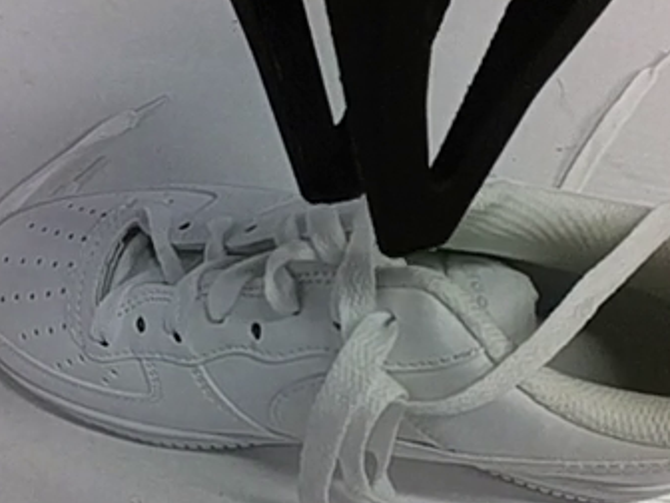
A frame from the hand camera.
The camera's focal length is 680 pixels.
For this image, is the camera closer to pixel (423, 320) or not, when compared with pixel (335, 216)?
Yep.
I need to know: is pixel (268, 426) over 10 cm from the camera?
Yep.
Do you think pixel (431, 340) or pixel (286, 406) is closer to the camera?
Looks like pixel (431, 340).
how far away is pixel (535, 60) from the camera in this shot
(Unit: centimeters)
The depth is 10.8 cm.
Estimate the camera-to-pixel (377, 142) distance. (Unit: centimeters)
Roughly 10.3 cm.
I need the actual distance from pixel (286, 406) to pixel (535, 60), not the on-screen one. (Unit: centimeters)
Straight line: 11.1 cm.
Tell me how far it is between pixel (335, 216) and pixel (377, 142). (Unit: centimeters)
roughly 6.1 cm
